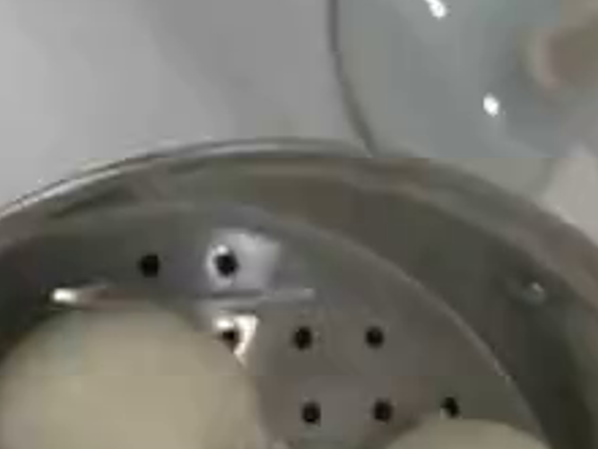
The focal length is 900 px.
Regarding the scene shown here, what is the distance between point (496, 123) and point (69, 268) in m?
0.324

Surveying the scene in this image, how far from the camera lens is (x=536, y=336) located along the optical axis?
28.1cm

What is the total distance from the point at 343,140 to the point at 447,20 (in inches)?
3.57

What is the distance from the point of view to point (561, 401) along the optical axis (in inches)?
11.36

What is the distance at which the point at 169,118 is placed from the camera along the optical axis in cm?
43.6

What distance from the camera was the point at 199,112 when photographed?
44.3 cm

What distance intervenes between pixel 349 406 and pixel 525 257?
0.072 m

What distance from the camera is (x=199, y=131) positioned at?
442mm

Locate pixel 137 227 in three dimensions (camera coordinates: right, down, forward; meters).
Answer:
(-0.046, 0.001, 0.255)

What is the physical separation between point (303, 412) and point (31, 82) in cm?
21.8

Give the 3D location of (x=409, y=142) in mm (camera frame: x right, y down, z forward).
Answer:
(53, -41, 492)

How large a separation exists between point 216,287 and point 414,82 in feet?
0.855

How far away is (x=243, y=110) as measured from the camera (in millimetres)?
454

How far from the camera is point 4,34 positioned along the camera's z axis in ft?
1.325

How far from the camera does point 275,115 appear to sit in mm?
461

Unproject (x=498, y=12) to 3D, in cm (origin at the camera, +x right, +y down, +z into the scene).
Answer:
(10.2, -11.2, 52.6)

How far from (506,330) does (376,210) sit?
0.203ft

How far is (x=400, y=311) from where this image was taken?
0.290 m
